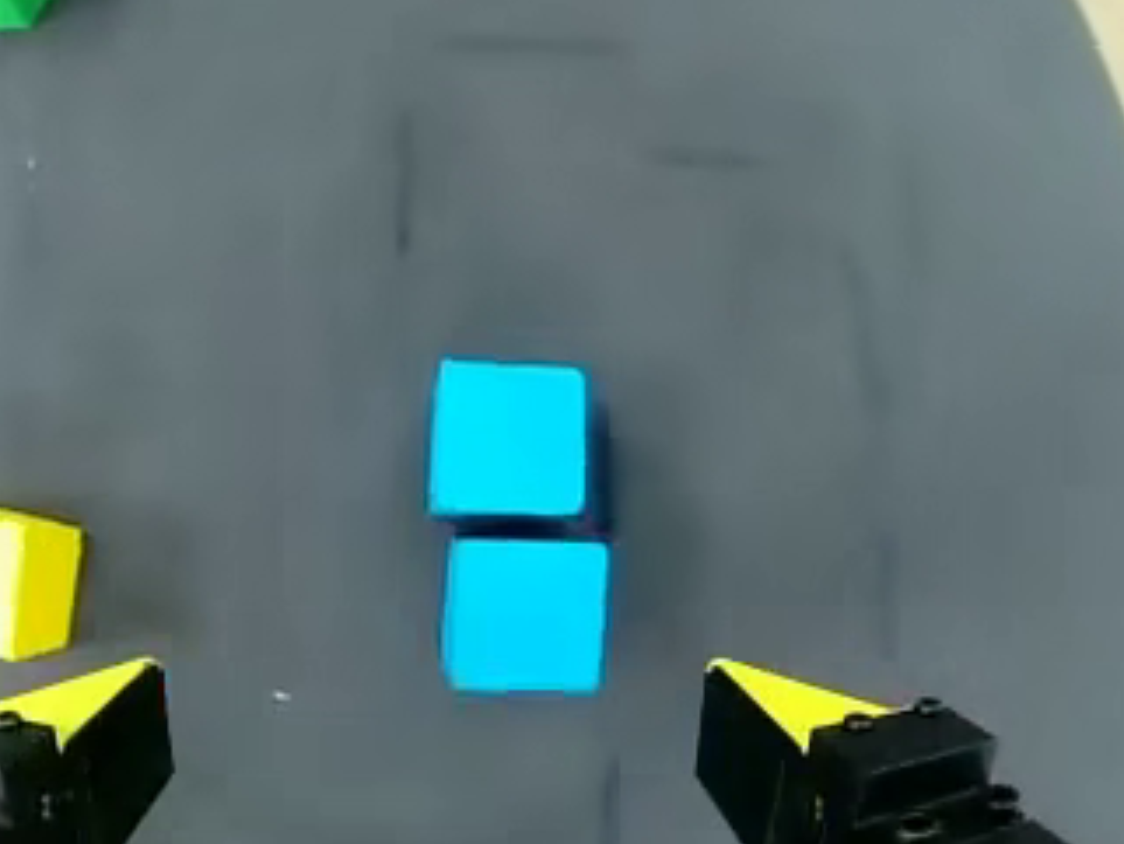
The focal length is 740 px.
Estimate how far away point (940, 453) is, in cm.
18.2
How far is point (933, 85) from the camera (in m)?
0.207
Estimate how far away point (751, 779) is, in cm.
8.3
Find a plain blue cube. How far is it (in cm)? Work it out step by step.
Location: (526, 604)
Edges: (446, 613), (604, 621)
Size in pixels = √((604 - 446)² + (621 - 613)²) = 158 px
Real size ≈ 3.1 cm
Depth = focal length × real size / size in pixels = 740 × 3.1 / 158 = 14.5 cm
